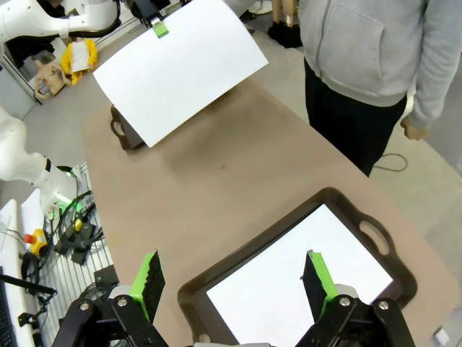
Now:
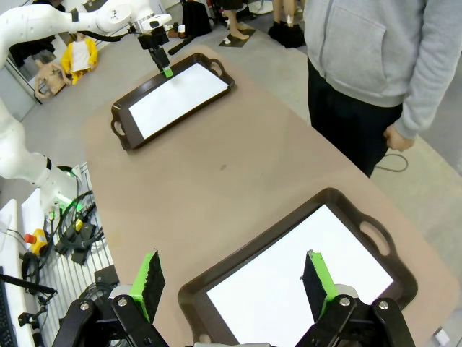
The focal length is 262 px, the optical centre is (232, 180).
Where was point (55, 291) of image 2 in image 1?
[55, 291]
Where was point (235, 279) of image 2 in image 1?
[235, 279]
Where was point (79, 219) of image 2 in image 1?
[78, 219]
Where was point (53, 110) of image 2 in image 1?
[52, 111]
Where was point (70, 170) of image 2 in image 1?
[70, 170]
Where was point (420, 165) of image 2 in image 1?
[420, 164]
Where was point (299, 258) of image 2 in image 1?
[298, 258]
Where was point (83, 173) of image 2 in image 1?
[82, 173]
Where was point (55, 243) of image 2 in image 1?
[55, 244]
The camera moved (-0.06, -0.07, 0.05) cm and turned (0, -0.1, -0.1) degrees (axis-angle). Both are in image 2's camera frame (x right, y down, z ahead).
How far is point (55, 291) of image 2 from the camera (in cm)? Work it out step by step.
In image 1: (55, 291)
Lens distortion: too large to triangulate
Estimated depth ≈ 65.7 cm
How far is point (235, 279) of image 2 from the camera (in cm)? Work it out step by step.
In image 1: (235, 279)
Lens distortion: too large to triangulate
Estimated depth ≈ 48.7 cm
